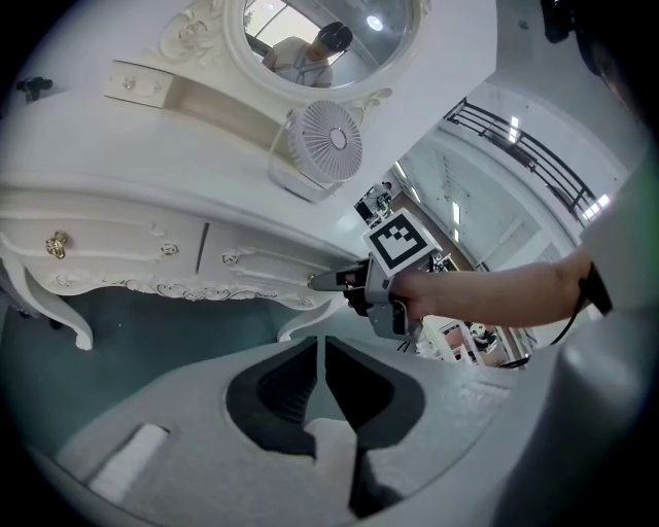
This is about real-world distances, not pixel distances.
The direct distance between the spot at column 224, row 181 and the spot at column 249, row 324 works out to 33.6 in.
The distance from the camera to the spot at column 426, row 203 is 167.4 in.
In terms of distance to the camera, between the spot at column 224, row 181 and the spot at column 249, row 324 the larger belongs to the spot at column 249, row 324.
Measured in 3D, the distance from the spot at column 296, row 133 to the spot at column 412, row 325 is 12.7 in.
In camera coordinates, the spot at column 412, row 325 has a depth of 7.7 in.
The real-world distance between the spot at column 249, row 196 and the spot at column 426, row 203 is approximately 215.5 in.
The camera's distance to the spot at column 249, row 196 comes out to 7.0 in.
